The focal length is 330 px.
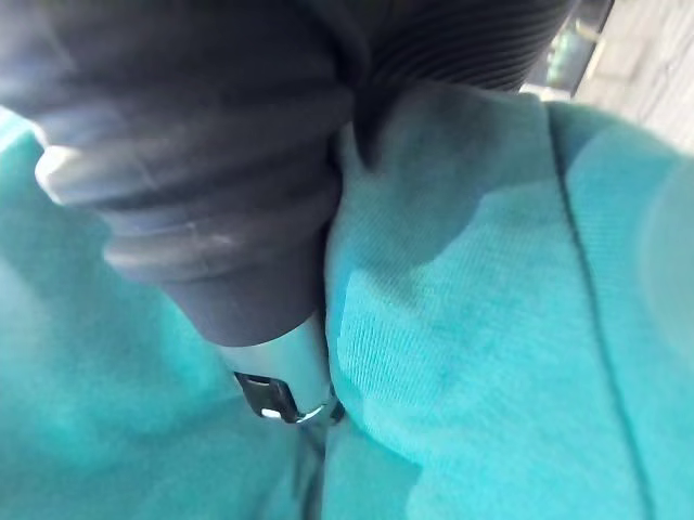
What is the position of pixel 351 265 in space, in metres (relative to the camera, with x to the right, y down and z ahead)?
(0.003, -0.001, 0.066)

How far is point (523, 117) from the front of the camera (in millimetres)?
67

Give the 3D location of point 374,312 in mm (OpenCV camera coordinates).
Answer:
(8, 8, 65)

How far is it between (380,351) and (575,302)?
40 mm

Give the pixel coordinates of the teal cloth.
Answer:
(488, 302)

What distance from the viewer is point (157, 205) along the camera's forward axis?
56 millimetres

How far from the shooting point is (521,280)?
67 millimetres

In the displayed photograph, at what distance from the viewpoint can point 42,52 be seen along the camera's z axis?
0.04m

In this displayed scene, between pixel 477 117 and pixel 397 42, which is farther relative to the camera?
pixel 397 42

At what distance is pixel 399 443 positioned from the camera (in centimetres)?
7.1

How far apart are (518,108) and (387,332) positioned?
54 millimetres

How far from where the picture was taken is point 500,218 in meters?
0.06

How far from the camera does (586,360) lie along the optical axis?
63 mm

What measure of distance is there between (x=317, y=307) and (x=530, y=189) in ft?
0.16

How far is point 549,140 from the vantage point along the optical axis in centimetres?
6.5

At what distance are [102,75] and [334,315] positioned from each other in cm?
5.2

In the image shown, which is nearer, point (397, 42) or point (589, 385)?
point (589, 385)
